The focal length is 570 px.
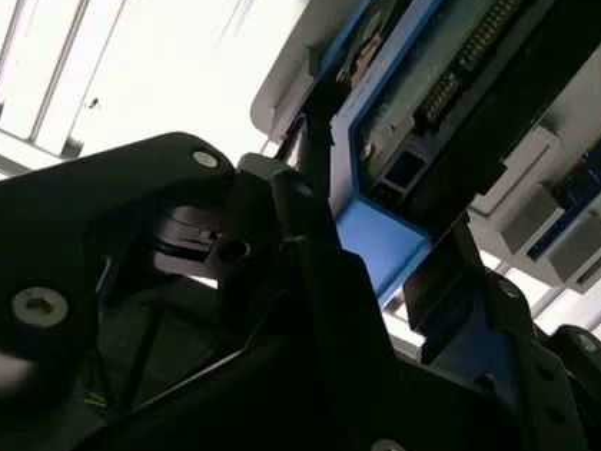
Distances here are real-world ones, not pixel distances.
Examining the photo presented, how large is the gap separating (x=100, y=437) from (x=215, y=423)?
0.041 ft

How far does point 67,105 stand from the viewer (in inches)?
11.06

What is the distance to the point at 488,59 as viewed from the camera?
110 mm

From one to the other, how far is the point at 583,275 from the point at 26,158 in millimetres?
296

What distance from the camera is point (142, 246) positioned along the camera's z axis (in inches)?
4.05

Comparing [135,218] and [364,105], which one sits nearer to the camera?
[135,218]

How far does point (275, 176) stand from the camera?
0.381 feet

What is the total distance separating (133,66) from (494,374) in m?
0.23

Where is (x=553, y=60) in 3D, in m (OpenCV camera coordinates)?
(0.049, -0.032, 0.107)

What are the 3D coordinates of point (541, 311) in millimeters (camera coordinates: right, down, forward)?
(150, 53, 344)

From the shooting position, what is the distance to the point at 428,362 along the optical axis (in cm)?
12.0

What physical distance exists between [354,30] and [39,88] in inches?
6.14

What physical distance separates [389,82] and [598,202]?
20.2 centimetres

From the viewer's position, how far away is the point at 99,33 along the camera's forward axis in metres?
0.26

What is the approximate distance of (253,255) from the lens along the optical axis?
10.9 centimetres

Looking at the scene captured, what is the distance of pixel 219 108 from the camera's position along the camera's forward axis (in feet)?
0.92

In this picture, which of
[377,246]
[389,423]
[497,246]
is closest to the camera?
[389,423]

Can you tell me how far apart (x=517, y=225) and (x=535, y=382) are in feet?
0.72

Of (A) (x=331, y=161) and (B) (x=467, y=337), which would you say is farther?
(A) (x=331, y=161)

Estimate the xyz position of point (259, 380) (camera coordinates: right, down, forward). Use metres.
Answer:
(-0.005, 0.020, 0.074)

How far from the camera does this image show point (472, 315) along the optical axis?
112 mm

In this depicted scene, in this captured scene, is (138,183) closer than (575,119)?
Yes

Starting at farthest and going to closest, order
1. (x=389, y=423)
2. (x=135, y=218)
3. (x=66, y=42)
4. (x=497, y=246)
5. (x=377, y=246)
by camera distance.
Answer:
(x=497, y=246) > (x=66, y=42) > (x=377, y=246) > (x=135, y=218) > (x=389, y=423)
